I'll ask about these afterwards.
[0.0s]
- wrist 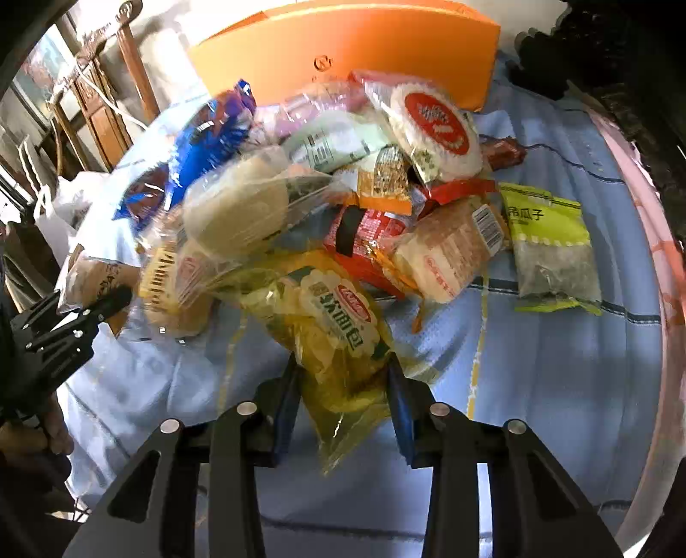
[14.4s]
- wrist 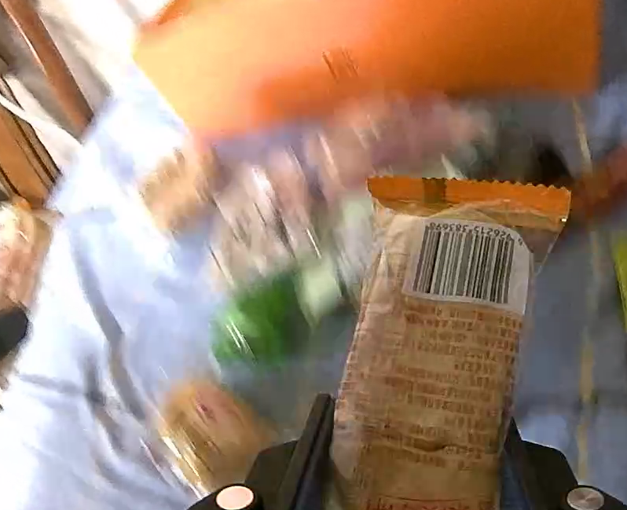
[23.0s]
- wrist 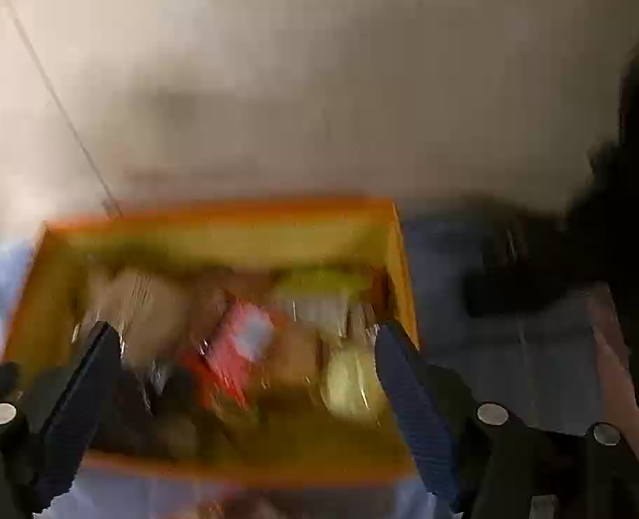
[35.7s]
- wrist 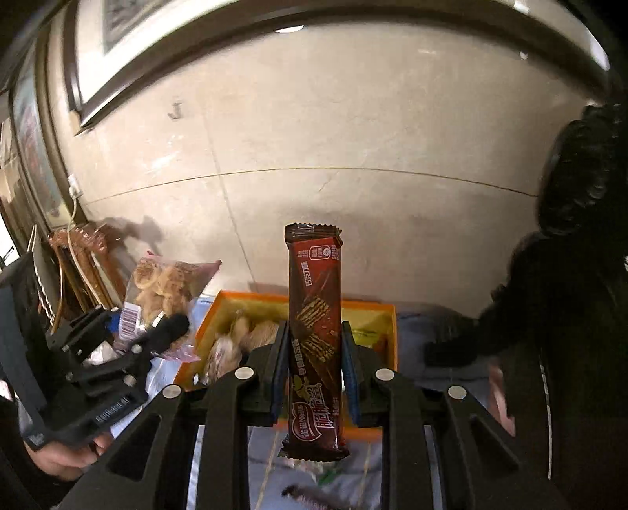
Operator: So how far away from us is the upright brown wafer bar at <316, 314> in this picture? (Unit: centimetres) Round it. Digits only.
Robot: 11
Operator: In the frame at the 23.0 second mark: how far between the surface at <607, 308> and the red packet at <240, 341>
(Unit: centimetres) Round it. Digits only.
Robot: 34
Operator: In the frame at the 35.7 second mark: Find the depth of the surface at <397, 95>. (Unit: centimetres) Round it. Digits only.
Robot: 24
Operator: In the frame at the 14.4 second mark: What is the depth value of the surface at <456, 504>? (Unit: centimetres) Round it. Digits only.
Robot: 8
